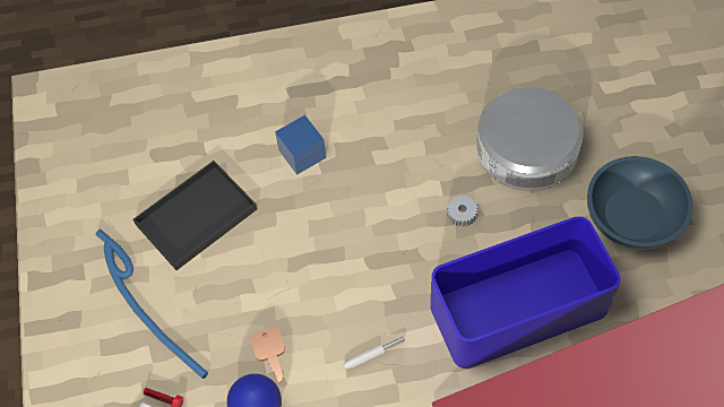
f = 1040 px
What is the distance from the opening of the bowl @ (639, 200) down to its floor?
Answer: Around 0.022 m
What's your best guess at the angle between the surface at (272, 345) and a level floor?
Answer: Around 0°
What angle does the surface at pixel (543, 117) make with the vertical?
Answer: Around 90°
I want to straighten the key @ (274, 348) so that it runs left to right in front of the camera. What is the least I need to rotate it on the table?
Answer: Around 71°
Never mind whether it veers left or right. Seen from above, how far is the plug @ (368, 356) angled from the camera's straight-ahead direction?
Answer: Around 68°
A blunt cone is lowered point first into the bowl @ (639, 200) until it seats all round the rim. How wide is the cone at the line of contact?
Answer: Around 0.075 m
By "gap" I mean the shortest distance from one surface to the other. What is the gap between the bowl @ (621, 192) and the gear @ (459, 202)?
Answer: Around 0.086 m
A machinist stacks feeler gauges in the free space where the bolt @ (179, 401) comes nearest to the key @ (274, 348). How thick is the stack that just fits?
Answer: Around 0.061 m
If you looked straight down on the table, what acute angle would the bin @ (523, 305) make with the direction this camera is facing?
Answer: Around 73°
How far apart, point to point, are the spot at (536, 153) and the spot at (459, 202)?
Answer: Around 0.073 m
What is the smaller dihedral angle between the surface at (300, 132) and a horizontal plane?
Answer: Around 0°
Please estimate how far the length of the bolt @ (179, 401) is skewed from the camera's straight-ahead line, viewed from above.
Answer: Around 65°
